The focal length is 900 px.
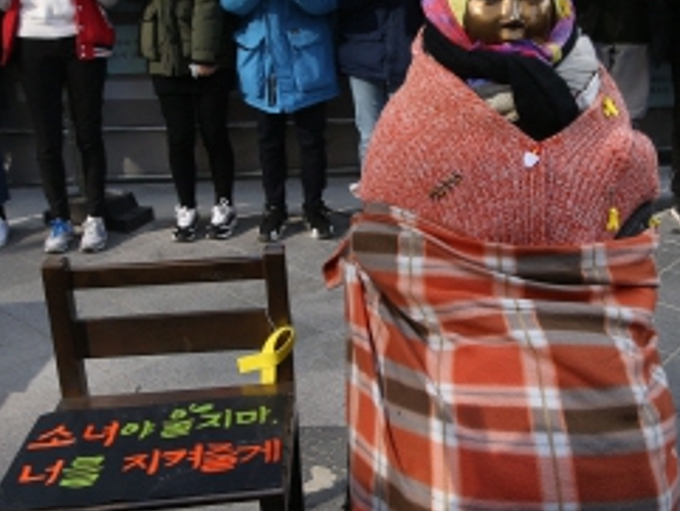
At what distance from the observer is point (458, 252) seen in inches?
74.0

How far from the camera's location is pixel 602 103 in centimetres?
203

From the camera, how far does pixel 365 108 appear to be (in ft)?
17.2

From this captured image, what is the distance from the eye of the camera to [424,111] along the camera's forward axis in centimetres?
199

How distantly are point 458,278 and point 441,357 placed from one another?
6.6 inches

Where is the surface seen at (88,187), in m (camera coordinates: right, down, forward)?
(-1.43, -0.40, 5.44)

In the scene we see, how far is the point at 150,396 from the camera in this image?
249 centimetres

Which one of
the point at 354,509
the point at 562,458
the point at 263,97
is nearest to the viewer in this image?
the point at 562,458

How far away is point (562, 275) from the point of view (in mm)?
1863

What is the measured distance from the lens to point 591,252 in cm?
186

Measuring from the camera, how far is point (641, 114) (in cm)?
559

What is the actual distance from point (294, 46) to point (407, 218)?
3185mm

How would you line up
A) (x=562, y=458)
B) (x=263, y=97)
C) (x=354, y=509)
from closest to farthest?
1. (x=562, y=458)
2. (x=354, y=509)
3. (x=263, y=97)

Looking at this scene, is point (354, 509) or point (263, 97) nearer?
point (354, 509)

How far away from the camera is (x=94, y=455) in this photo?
218 cm

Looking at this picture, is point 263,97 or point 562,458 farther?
point 263,97

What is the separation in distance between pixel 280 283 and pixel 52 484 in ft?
2.42

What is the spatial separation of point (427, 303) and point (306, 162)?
355 centimetres

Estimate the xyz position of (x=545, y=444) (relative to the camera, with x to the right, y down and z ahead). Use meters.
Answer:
(0.40, 0.37, 1.73)

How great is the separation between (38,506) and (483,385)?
0.96m

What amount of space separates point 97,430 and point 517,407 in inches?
42.7

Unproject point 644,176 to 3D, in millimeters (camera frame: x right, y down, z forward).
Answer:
(710, -184, 2016)

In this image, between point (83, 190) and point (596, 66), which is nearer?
point (596, 66)
